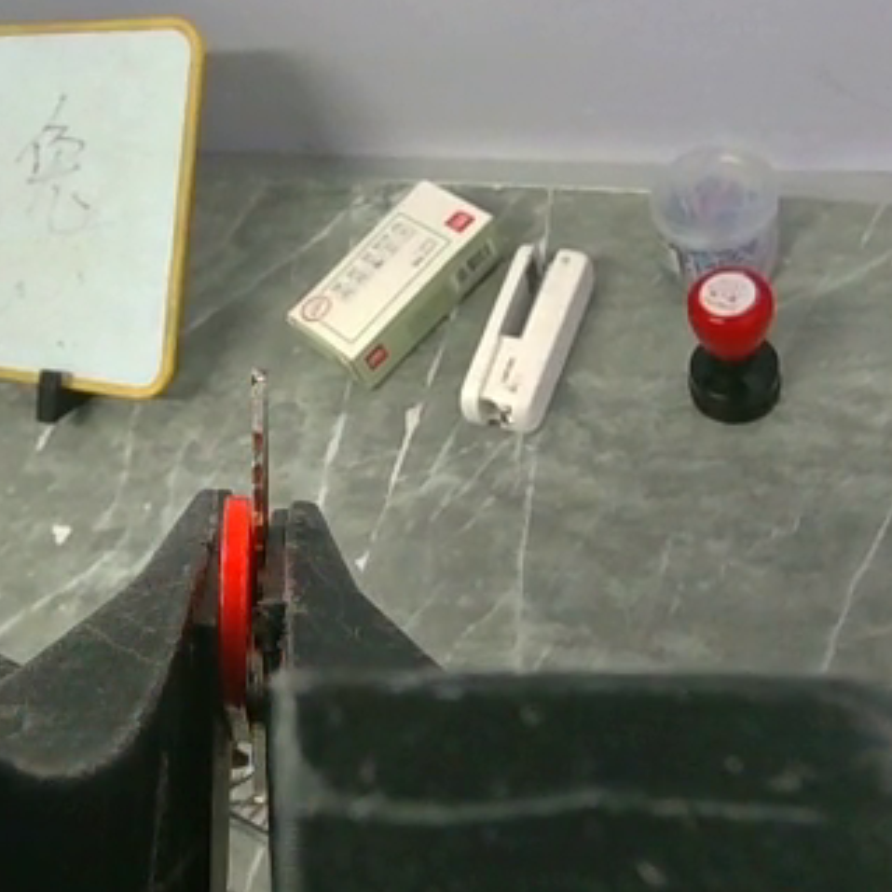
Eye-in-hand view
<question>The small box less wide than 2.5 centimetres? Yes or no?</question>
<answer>No.</answer>
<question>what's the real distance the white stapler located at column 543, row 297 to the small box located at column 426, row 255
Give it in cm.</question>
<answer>6.9 centimetres.</answer>
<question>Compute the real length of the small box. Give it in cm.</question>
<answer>11.3 centimetres.</answer>
